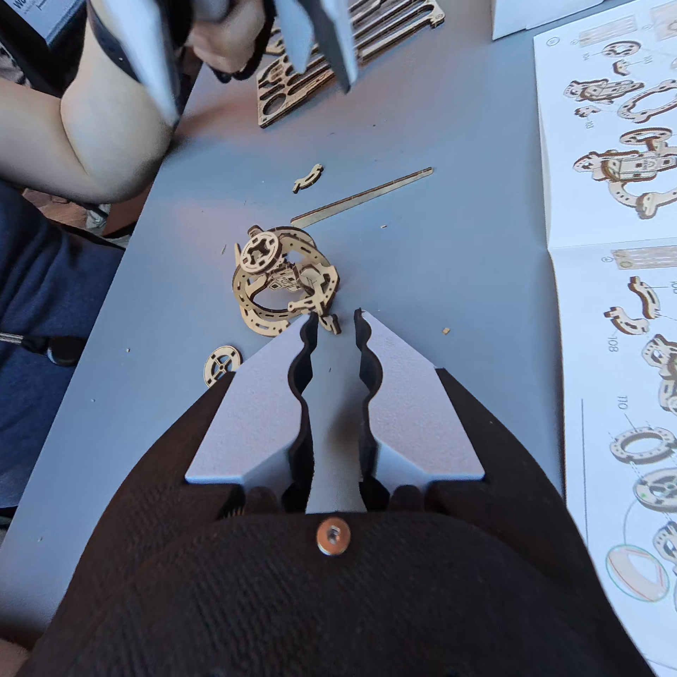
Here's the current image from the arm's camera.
camera-to-partly built wooden model at column 282, row 282 distance (centimetres):
15.1
distant one of the wooden parts sheet at column 303, row 90, the surface at column 542, row 281:
wooden parts sheet at column 303, row 90
the grey table at column 439, row 274 range from camera (centimetres):
15.1
Euclidean the grey table at column 439, row 274–the partly built wooden model at column 282, row 282 (centimetres):
8.4
relative depth the thin wooden stick at column 363, row 197 wrt the surface at column 529, row 315 (centimetres):
5.6
